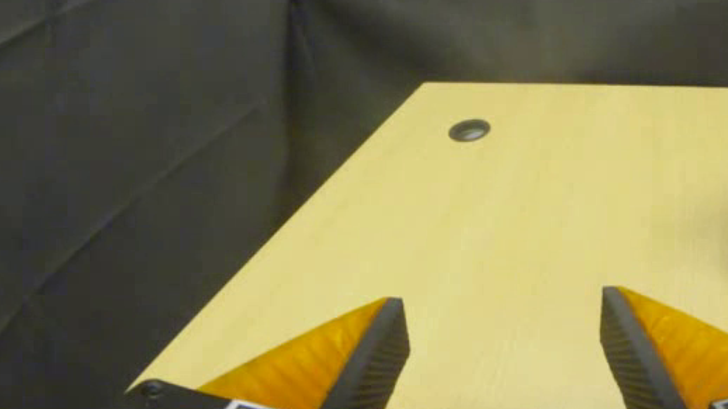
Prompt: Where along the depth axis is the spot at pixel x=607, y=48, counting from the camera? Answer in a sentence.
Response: It's roughly 51.2 cm from the lens.

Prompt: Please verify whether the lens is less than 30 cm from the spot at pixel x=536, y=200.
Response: no

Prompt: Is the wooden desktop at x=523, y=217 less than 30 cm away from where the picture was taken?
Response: no

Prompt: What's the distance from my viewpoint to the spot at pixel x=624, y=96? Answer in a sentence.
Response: I'd estimate 53.4 cm.

